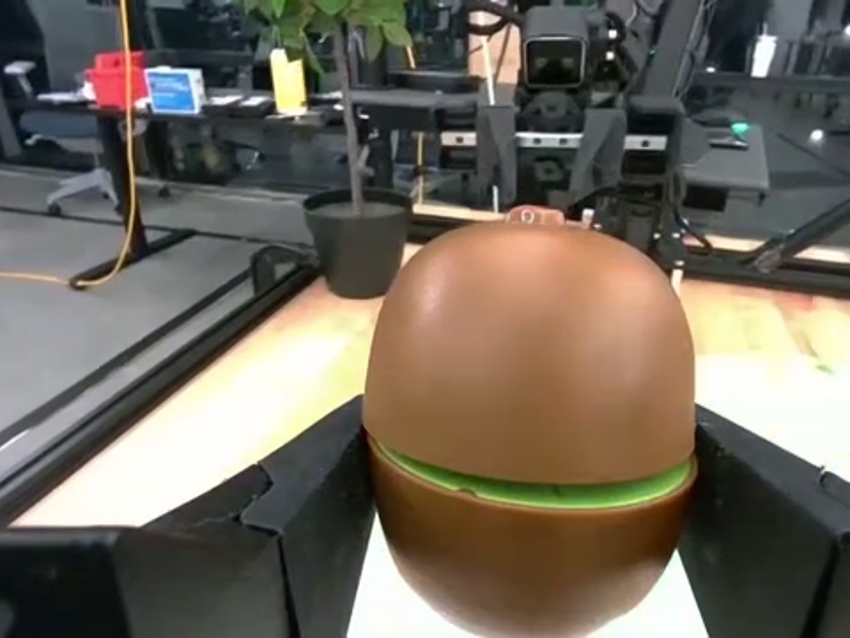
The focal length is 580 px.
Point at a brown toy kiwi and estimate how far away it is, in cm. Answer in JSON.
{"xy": [530, 397], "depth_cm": 6.7}
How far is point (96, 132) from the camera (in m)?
2.686
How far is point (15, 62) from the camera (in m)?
3.188
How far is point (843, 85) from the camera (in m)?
3.032
